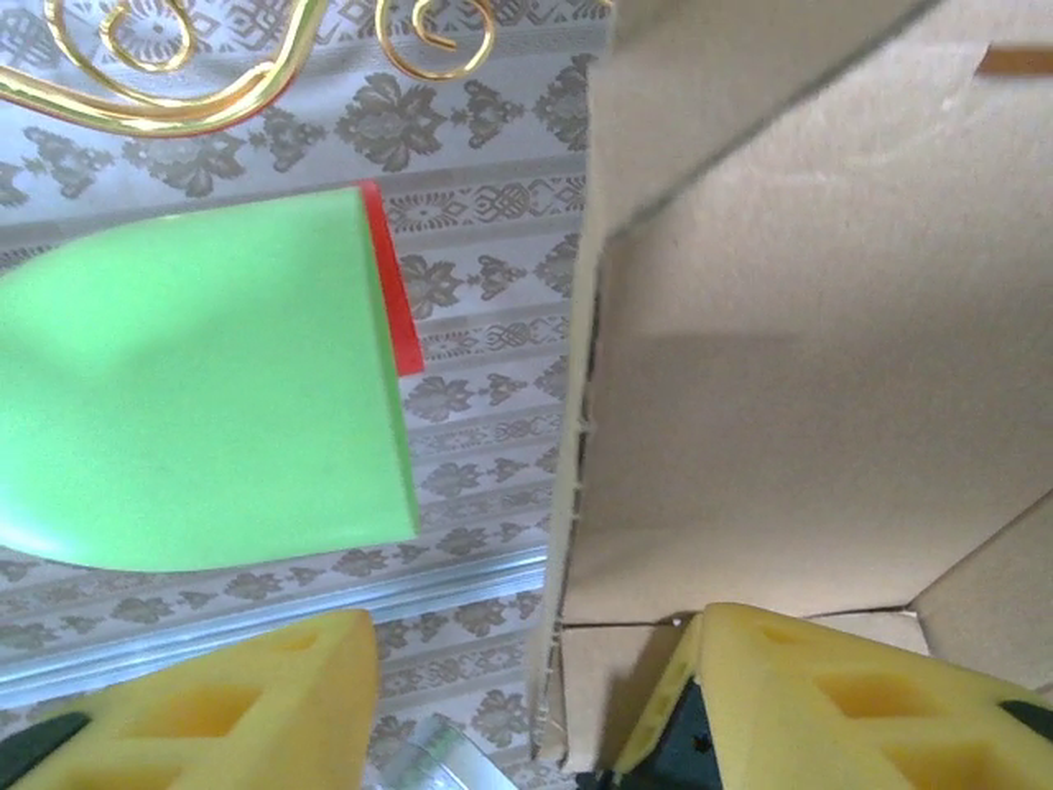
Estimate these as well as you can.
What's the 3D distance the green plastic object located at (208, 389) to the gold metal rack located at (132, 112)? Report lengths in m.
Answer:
0.129
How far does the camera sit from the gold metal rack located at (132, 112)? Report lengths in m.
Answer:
0.190
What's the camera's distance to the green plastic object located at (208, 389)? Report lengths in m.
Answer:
0.113
